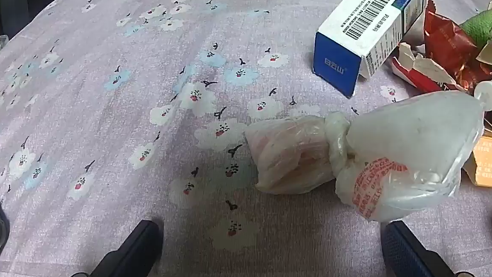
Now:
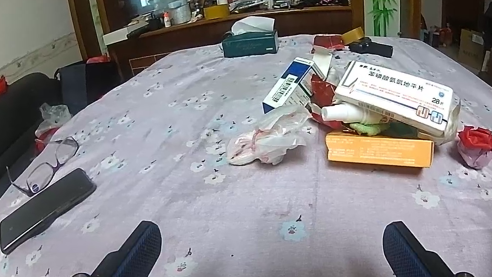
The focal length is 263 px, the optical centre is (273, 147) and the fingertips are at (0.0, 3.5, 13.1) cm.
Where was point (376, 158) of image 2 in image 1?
out of view
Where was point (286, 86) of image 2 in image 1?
[373, 8]
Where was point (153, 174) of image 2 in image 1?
[94, 206]
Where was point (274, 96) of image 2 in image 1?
[348, 25]
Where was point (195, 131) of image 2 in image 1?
[165, 79]
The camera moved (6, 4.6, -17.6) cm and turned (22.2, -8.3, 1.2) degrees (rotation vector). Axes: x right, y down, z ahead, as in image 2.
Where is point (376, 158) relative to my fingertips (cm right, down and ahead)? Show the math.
Same point in image 1: out of view, so can't triangulate
Depth ≈ 22.5 cm
Right of the camera ≈ 9.4 cm
Down from the camera ≈ 1.0 cm
Offset = (right, down, depth) - fingertips = (9.4, 1.0, 22.5) - (0.0, 3.5, 13.1) = (9.4, -2.5, 9.4) cm
Between the fingers? no
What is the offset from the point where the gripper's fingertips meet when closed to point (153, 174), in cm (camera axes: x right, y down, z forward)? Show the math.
Same point in image 1: (94, 206)
Lens distortion: noticeable, but triangulation still works here
With the camera's turn undone = (94, 206) rotated by (-22.2, 8.3, -1.2) degrees = (122, 322)
Disparity in y = 322 - 174 = 148 px
Pixels from centre = 322 - 147 = 175 px
Depth = (focal length × move down - pixels from centre × move ahead) / disparity = (263 × 4.6 - 175 × (-17.6)) / 148 = (1209.8 - (-3080)) / 148 = 4289.8 / 148 = 29.0 cm
Right of the camera ≈ -14.3 cm
Down from the camera ≈ 3.3 cm
Offset = (right, down, depth) - fingertips = (-14.3, 3.3, 29.0) - (0.0, 3.5, 13.1) = (-14.3, -0.2, 15.9) cm
Between the fingers? no
